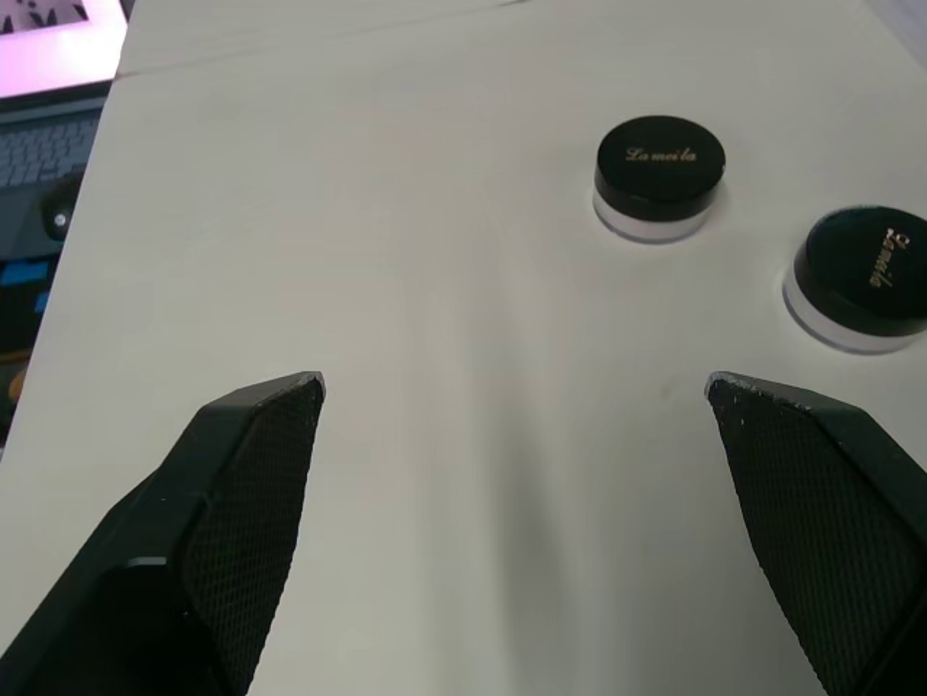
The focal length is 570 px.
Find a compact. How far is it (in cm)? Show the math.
Location: (658, 163)
Endpoints: (653, 242), (665, 117)
Span in pixels = √((665 − 653)² + (242 − 117)²) = 126 px
Real span ≈ 5.5 cm
Distance = focal length × real span ÷ span in pixels = 570 × 5.5 ÷ 126 = 24.9 cm
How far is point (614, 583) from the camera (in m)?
0.171
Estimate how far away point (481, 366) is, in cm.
22.1
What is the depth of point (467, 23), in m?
0.354
